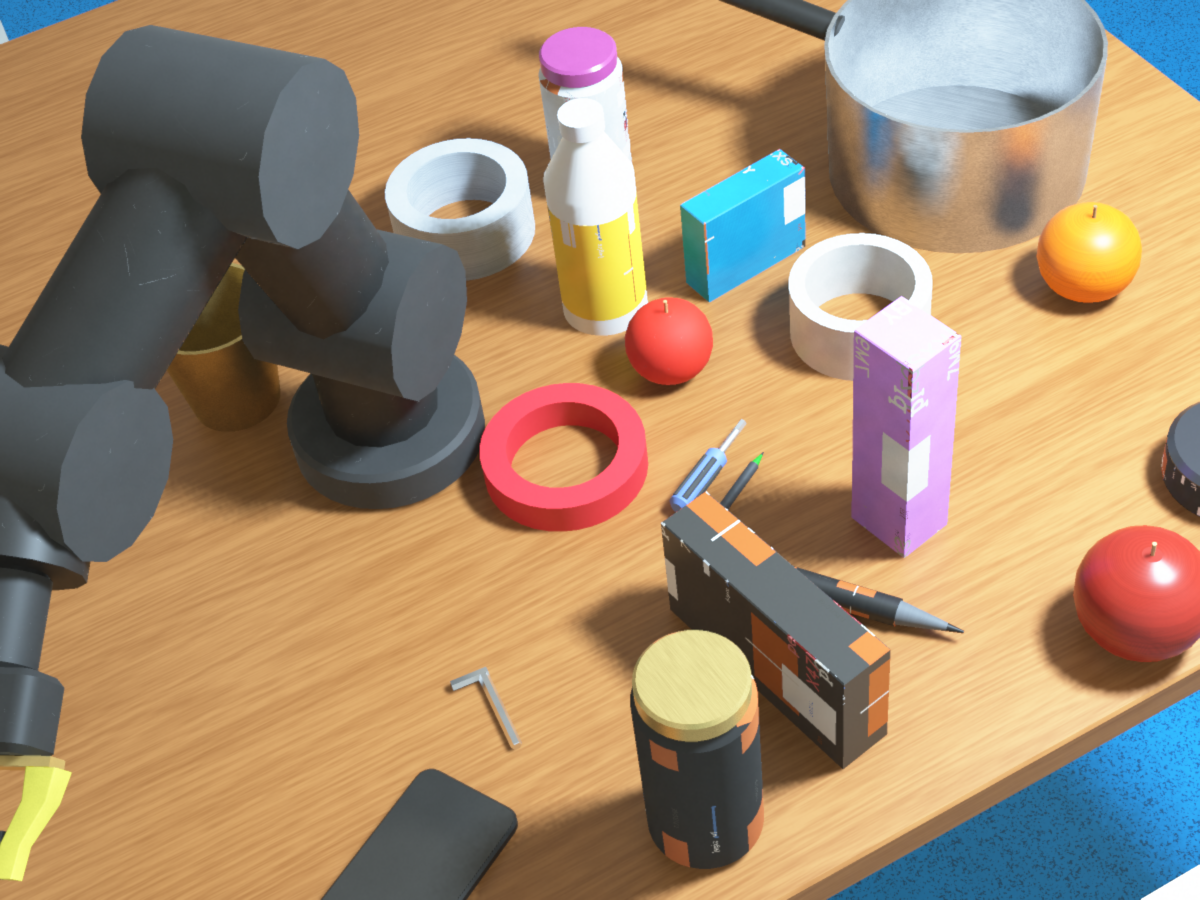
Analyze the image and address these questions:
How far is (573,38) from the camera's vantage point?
4.428ft

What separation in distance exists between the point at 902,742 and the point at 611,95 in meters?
0.533

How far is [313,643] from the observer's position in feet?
3.839

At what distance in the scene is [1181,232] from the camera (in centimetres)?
134.0

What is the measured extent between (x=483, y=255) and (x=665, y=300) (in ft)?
0.586

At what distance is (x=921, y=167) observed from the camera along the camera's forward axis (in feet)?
4.245

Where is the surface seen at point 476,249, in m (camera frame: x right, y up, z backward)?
(-0.091, 0.148, -1.357)

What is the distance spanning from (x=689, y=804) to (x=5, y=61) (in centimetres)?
100.6

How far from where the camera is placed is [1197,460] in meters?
1.155

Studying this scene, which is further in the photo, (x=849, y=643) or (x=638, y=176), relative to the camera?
(x=638, y=176)

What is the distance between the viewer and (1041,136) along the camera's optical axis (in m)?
1.273

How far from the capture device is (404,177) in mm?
1389

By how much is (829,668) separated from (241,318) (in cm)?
43.2

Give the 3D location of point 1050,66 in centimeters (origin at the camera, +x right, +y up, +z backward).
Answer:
(34.4, 29.3, -140.9)

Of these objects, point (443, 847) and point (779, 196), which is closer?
point (443, 847)

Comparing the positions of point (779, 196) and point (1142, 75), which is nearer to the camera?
point (779, 196)

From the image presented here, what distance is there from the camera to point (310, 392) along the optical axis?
49.91 inches
